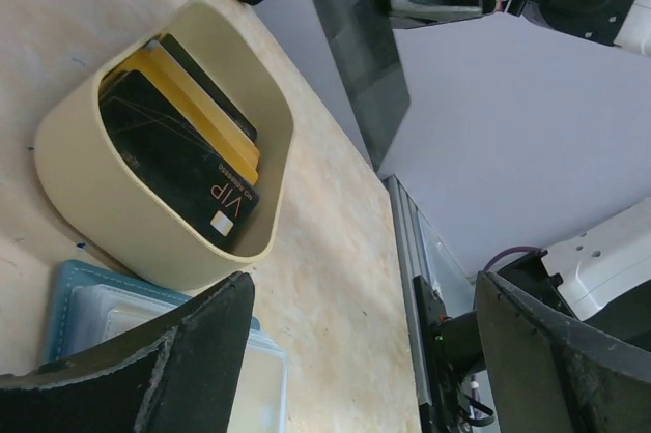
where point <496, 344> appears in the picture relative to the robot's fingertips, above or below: below
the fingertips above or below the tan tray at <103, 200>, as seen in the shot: below
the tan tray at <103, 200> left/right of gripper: left
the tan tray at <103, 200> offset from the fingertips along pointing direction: 2.8 cm
